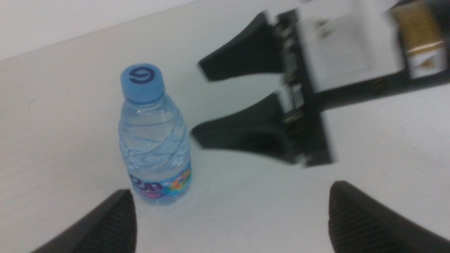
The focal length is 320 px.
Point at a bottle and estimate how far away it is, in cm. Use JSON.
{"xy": [153, 138], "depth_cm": 26.9}
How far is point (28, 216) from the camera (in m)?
0.33
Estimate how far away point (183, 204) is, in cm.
34.6
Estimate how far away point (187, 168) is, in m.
0.32
